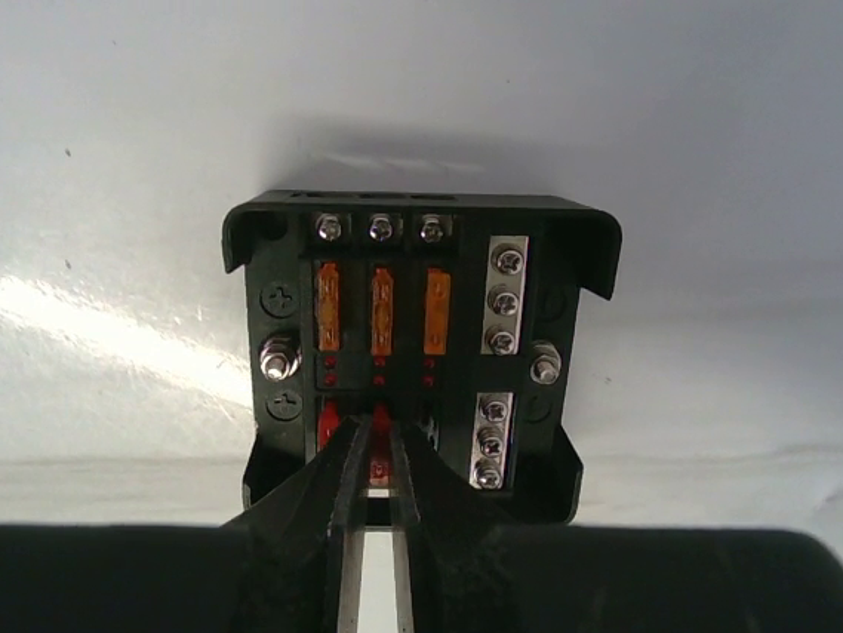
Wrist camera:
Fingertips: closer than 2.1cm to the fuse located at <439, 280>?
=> no
